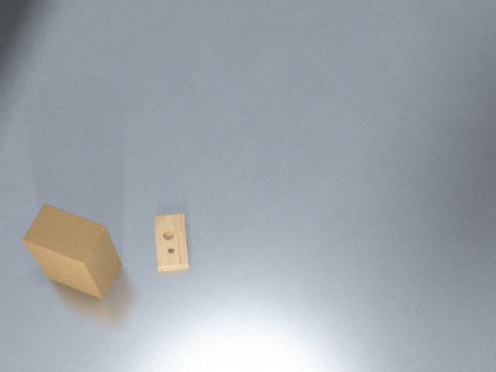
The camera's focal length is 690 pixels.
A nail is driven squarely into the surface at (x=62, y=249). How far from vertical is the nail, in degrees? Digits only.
0

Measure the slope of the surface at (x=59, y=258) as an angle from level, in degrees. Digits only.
89

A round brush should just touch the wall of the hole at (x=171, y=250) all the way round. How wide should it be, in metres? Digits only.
0.008

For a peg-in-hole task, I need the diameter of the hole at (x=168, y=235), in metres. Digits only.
0.014

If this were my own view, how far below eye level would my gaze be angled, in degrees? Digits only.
60

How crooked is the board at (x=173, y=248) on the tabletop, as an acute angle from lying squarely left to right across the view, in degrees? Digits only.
83

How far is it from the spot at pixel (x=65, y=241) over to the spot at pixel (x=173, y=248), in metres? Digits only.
0.158

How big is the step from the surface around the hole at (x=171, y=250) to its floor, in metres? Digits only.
0.007

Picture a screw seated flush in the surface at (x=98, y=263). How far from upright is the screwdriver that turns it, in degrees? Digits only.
90

